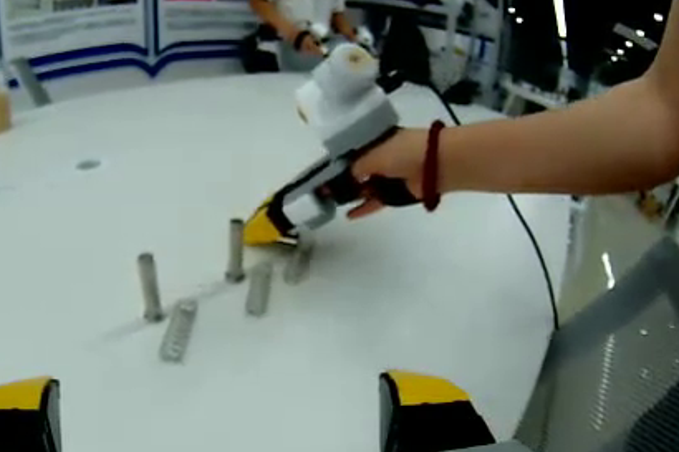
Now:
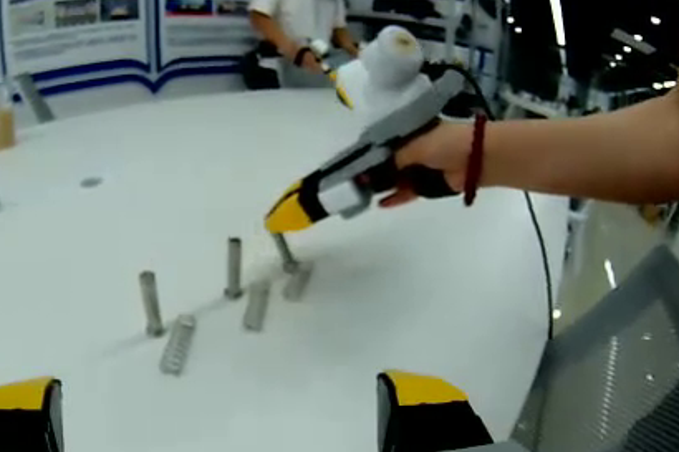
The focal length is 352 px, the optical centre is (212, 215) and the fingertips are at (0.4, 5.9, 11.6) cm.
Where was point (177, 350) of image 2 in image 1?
[177, 337]
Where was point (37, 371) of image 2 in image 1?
[33, 361]
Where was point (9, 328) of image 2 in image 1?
[4, 317]
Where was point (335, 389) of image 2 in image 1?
[335, 381]
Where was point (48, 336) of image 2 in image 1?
[44, 326]
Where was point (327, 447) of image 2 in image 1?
[329, 441]
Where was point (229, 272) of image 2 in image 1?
[230, 254]
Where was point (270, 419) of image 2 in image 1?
[272, 410]
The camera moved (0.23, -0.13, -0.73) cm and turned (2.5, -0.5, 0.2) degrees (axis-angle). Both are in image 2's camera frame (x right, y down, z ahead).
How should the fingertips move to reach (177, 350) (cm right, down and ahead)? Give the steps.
Match in image 1: (177, 337)
Lens distortion: small
Without the rotation = (177, 337) rotated by (-2.5, 0.5, -0.2) degrees = (180, 354)
Parallax in y = 354 - 350 = 4 px, too small to triangulate
Estimated depth: about 25.3 cm
Right of the camera: about -2.7 cm
Down from the camera: about 10.3 cm
From the fingertips = (right, down, depth) - fingertips = (-2.7, 10.3, 25.3) - (0.4, 5.9, 11.6) = (-3.1, 4.4, 13.7) cm
Between the fingers? no
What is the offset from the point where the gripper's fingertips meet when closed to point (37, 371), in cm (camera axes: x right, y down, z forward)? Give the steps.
Match in image 1: (33, 361)
Lens distortion: too large to triangulate
Estimated depth: about 22.8 cm
Right of the camera: about -13.5 cm
Down from the camera: about 12.1 cm
From the fingertips = (right, down, depth) - fingertips = (-13.5, 12.1, 22.8) - (0.4, 5.9, 11.6) = (-13.9, 6.2, 11.2) cm
Between the fingers? no
